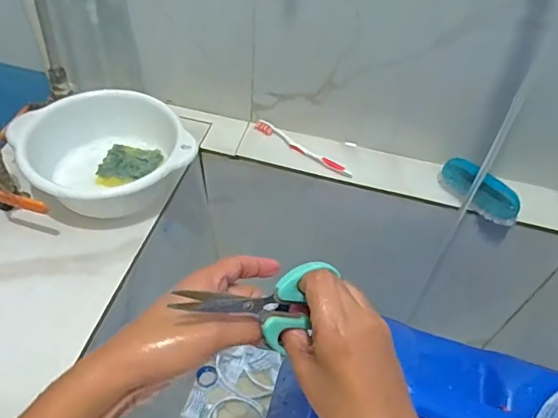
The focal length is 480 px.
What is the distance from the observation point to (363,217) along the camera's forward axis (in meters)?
0.787

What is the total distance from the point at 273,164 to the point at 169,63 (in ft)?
0.739

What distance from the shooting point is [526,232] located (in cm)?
70.6

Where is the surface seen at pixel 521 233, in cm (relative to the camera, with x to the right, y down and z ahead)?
(36.1, 3.7, 70.7)

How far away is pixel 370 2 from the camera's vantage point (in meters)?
0.623

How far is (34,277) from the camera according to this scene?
0.568m

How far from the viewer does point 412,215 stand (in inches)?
29.60

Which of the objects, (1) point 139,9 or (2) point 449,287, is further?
(2) point 449,287

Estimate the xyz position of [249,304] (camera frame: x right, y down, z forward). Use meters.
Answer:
(-0.019, 0.061, 0.305)

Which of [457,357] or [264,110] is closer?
[457,357]

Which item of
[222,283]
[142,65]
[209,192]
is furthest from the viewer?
[209,192]

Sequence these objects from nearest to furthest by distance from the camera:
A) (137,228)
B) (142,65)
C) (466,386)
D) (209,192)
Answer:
(466,386), (137,228), (142,65), (209,192)

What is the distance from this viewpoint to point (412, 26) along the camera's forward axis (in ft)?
2.067

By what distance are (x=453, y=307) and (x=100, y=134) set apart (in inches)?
25.21

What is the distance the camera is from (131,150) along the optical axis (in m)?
0.690

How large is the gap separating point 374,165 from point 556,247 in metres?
0.298

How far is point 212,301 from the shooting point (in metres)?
0.289

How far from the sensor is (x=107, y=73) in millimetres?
732

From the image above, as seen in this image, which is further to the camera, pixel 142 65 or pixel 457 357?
pixel 142 65

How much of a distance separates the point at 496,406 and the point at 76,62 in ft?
2.229

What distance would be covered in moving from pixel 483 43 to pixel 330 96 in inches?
8.55

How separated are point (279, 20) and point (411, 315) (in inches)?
20.80

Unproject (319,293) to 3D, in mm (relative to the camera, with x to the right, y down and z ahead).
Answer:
(25, 53, 297)
